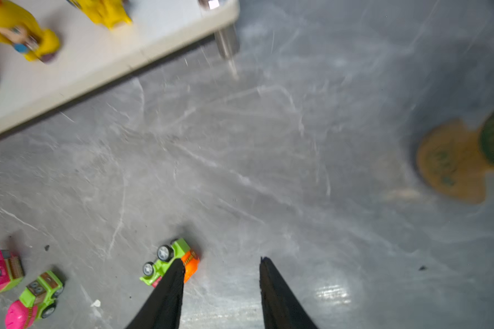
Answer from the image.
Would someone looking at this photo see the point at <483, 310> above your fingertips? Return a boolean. False
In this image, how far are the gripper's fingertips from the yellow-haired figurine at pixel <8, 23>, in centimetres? 26.5 centimetres
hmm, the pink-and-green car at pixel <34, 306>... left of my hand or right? Left
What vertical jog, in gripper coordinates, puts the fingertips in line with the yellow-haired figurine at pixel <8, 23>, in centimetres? 11.6 centimetres up
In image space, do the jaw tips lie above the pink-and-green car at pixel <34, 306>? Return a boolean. True
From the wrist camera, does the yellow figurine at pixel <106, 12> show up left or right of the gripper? Left
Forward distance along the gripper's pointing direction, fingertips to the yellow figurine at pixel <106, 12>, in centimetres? 15.2 centimetres
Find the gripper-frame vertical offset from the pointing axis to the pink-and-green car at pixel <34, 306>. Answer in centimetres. 14.2 centimetres down
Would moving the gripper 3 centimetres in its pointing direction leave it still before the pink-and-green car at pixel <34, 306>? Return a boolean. True
